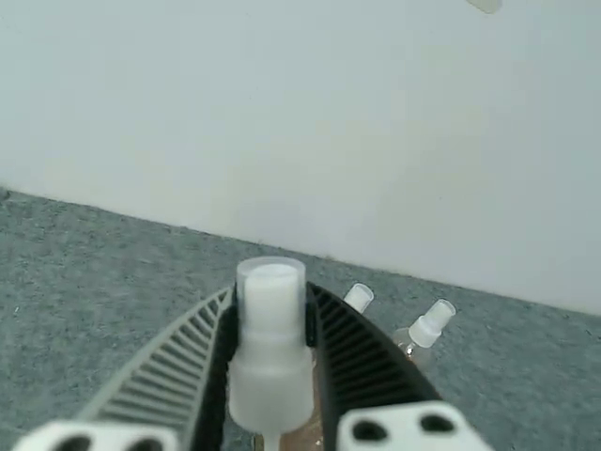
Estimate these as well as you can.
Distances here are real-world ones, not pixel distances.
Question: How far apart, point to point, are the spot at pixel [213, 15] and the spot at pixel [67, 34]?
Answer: Roughly 5.0 inches.

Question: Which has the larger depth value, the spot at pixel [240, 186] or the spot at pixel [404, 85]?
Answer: The spot at pixel [240, 186] is more distant.

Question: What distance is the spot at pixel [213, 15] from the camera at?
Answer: 14.0 inches from the camera.

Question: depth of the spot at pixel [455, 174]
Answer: Looks like 18.5 inches.

